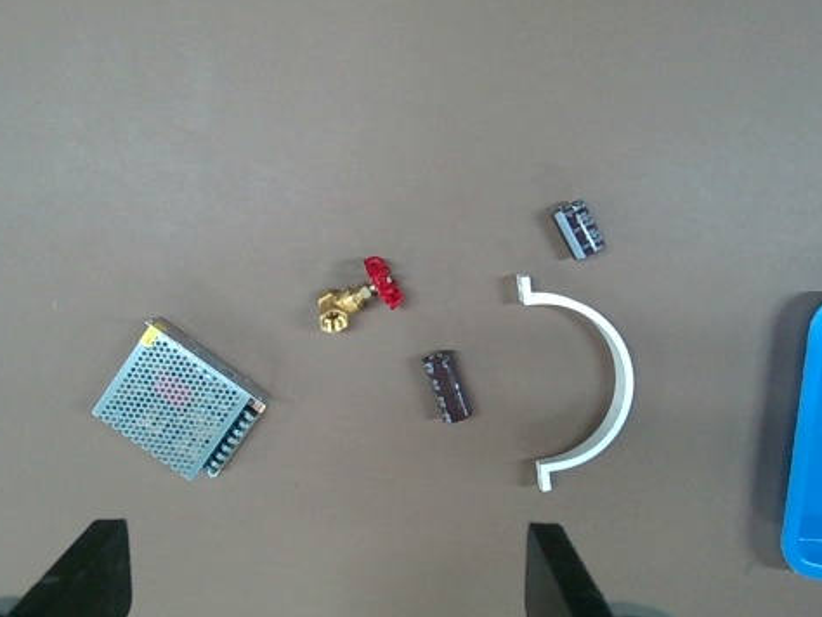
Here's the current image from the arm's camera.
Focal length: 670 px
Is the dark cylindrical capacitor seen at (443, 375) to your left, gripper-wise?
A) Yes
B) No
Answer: B
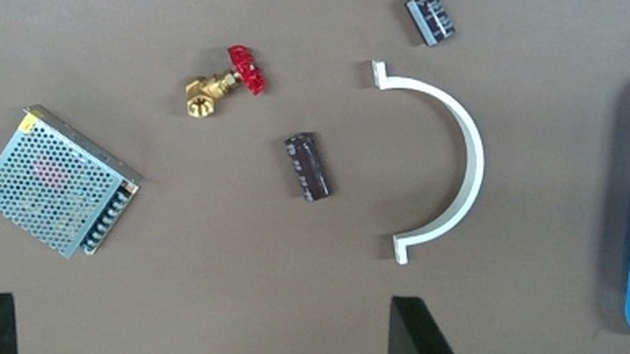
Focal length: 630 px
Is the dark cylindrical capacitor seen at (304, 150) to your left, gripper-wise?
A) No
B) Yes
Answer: A
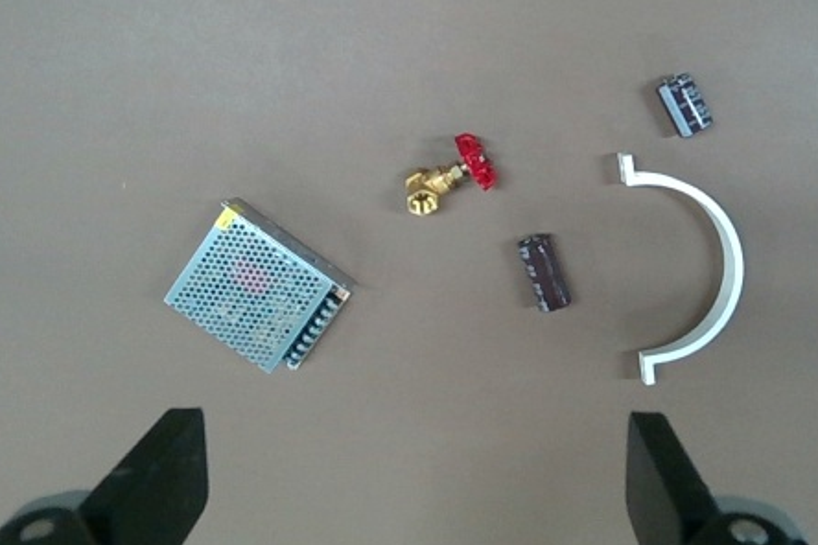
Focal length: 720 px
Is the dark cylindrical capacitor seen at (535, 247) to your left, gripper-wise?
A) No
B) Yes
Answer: A
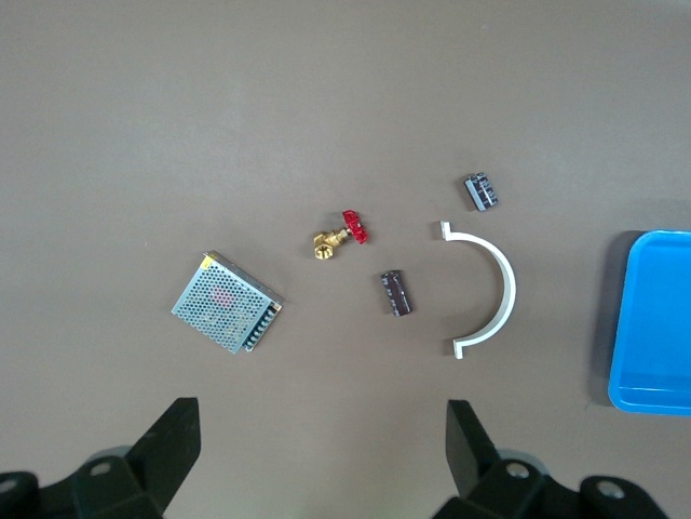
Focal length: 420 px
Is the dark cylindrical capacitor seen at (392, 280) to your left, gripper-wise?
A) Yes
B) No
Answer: B
